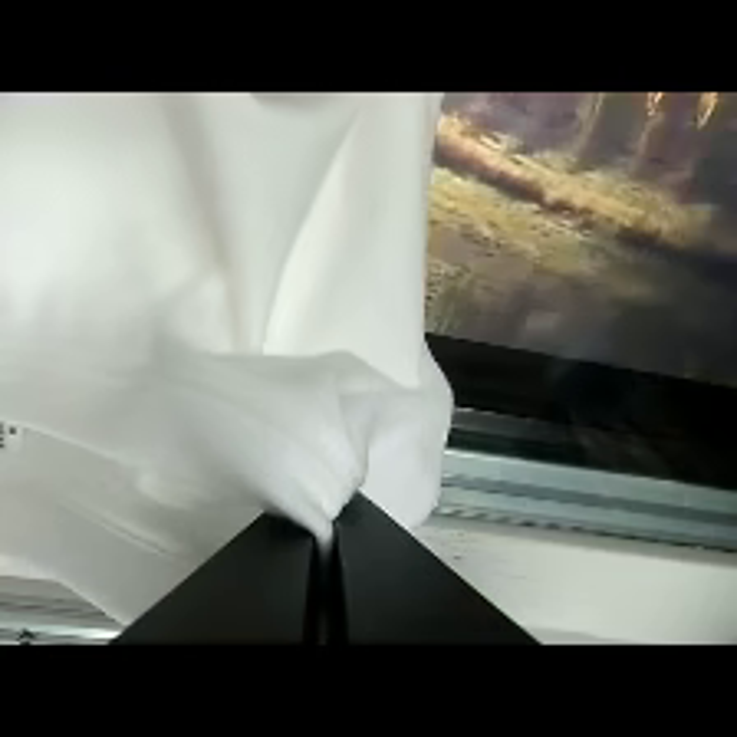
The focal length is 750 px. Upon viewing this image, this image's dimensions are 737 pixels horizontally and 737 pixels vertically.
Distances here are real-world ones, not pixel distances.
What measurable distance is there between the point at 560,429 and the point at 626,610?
0.136 metres

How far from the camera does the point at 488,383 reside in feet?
1.231

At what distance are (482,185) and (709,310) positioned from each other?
131mm

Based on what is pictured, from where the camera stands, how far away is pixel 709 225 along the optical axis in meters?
0.348

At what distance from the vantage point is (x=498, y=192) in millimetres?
334

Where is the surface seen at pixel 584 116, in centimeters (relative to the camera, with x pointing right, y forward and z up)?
(11.2, 32.3, 12.5)

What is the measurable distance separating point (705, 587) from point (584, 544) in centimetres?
8.4

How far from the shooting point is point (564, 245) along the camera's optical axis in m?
0.346

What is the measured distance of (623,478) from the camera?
41.4cm

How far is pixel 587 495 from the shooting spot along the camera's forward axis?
0.417m

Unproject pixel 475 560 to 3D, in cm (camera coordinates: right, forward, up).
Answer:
(8.8, 42.8, -8.6)

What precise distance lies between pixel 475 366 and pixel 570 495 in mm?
103

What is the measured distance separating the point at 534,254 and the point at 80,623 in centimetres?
31.4

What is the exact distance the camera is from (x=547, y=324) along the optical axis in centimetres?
36.3

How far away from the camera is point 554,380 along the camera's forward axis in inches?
14.94

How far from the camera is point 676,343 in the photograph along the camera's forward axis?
0.372 m

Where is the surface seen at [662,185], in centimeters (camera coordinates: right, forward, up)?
(15.3, 33.8, 10.0)

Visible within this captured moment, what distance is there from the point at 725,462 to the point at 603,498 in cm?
6.7
